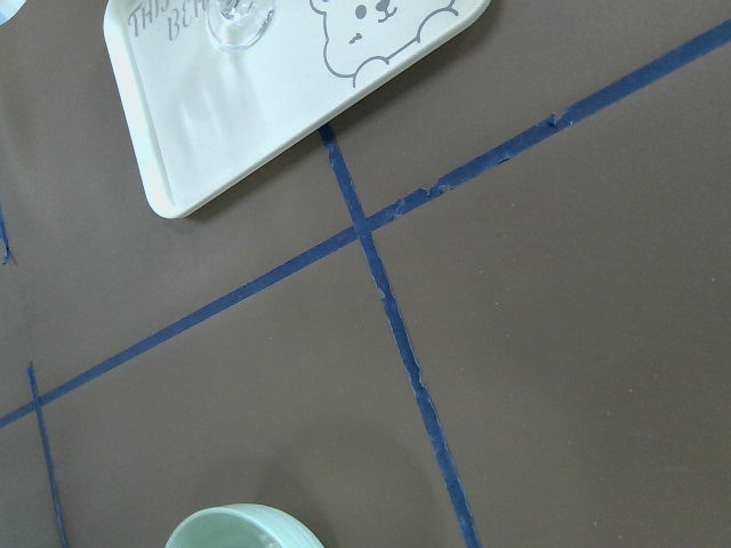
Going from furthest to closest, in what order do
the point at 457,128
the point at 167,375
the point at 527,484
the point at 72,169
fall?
1. the point at 72,169
2. the point at 167,375
3. the point at 457,128
4. the point at 527,484

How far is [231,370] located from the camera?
0.398m

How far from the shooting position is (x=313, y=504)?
1.170ft

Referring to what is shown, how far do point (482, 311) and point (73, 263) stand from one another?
39.7cm

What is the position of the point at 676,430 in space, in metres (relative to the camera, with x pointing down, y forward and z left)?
(0.077, 0.255, -0.150)

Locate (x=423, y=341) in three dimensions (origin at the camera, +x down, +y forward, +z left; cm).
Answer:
(4.3, 32.2, -3.4)

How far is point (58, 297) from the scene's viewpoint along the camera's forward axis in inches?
20.04

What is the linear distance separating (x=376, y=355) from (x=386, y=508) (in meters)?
0.095

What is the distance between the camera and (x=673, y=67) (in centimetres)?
26.1

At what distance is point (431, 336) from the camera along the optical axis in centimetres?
31.9

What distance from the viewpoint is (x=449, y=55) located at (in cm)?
31.9

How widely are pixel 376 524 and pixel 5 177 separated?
1.732ft

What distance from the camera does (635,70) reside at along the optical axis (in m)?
0.269

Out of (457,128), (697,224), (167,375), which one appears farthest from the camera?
(167,375)

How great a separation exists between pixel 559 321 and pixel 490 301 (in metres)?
0.038

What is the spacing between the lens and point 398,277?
1.087 feet

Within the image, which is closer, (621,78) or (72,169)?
(621,78)

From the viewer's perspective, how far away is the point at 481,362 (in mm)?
303

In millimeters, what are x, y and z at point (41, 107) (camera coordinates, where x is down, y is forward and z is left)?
(-168, 536, 331)

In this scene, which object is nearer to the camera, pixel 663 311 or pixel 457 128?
pixel 663 311

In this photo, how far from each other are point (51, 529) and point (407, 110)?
507 mm

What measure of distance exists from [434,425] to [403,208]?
134mm

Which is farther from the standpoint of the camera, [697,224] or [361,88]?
[361,88]
